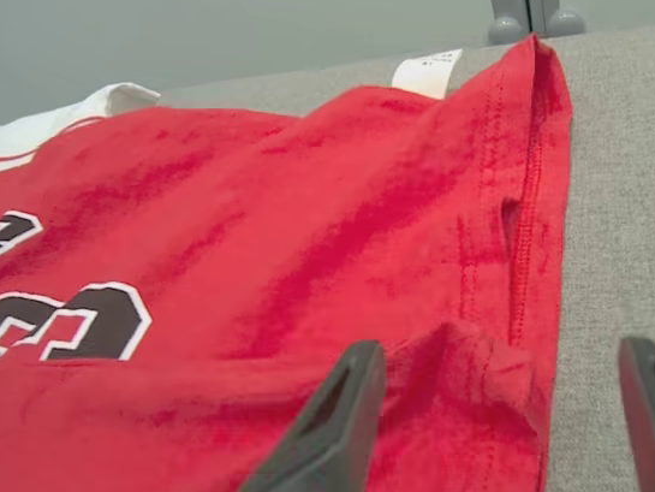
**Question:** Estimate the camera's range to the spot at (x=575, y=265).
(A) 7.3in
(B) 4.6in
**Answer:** A

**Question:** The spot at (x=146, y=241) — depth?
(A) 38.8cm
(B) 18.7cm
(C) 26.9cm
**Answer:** C

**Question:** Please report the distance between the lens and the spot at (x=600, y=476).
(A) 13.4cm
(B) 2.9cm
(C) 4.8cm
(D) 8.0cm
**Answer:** A

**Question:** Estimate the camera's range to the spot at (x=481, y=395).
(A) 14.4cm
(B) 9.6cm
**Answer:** A

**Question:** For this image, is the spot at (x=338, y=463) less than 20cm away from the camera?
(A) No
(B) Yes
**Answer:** B

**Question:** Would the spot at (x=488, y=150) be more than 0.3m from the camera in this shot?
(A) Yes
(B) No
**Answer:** B

